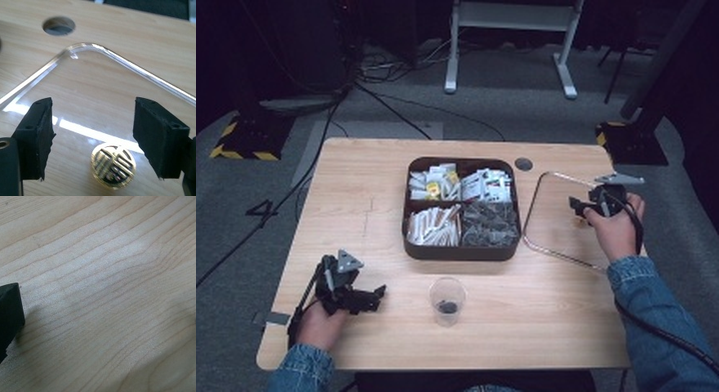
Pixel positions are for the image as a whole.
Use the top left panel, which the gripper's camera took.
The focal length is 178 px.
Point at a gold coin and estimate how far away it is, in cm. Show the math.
Pixel: (113, 166)
Edge pixels: (91, 162), (135, 169)
Size in pixels = sqrt((135 - 91)^2 + (169 - 162)^2) = 45 px
Actual size: about 3.4 cm
Depth = focal length * actual size / size in pixels = 178 * 3.4 / 45 = 13.4 cm
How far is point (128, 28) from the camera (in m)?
0.273
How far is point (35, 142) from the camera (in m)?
0.070
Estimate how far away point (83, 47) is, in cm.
24.4
